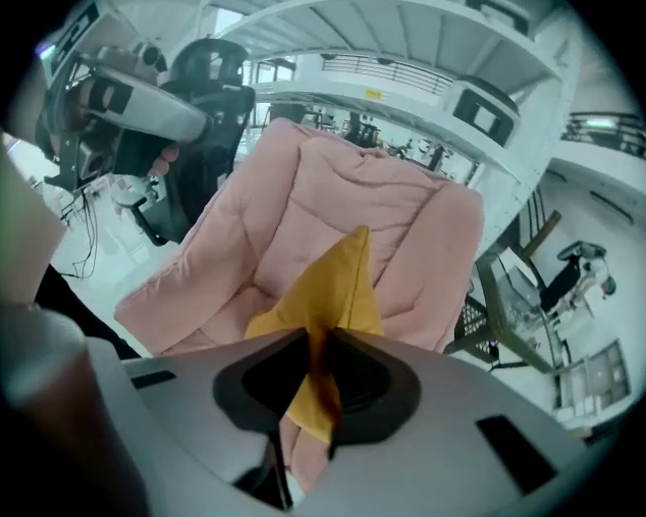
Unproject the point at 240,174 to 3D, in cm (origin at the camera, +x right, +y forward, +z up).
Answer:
(-21.7, 34.7, 22.0)

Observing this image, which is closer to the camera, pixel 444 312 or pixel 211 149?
pixel 444 312

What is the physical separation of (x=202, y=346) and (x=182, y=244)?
0.875 ft

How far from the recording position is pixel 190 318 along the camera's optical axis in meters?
0.302

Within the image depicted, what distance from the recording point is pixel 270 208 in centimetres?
41.2

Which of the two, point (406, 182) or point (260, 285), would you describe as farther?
point (260, 285)

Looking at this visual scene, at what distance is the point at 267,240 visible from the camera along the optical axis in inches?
17.69

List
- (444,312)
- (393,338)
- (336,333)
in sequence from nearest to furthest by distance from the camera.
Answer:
(336,333), (444,312), (393,338)

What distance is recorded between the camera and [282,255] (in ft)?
1.491

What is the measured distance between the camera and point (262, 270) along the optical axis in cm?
46.0

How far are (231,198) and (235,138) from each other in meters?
0.460

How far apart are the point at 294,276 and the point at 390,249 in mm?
282

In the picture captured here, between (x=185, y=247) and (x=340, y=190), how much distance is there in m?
0.408

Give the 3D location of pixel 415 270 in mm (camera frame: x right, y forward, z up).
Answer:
(199, 303, -27)

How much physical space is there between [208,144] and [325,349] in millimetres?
787

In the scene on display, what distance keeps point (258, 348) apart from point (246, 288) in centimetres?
42.3

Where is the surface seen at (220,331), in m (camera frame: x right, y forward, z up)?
(-0.272, 0.345, -0.197)

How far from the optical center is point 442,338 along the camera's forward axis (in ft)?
0.739

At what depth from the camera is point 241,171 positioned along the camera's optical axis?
1.136ft

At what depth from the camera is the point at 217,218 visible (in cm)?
34.0

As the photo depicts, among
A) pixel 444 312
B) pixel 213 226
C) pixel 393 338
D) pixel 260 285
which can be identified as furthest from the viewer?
pixel 260 285

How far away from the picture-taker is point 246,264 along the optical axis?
0.426 m

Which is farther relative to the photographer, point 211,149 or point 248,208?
point 211,149
